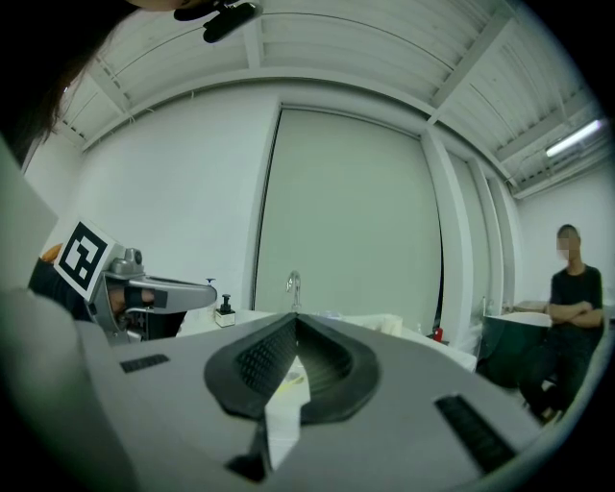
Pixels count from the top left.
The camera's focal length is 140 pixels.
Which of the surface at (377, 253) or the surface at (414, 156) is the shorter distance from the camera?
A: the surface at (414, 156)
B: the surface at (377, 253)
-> B
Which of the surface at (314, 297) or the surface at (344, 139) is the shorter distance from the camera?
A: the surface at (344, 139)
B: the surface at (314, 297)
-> B
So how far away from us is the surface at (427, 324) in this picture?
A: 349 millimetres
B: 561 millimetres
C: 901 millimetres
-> C
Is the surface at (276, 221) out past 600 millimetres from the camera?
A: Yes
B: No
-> A
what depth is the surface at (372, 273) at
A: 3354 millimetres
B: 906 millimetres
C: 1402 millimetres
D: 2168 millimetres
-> B
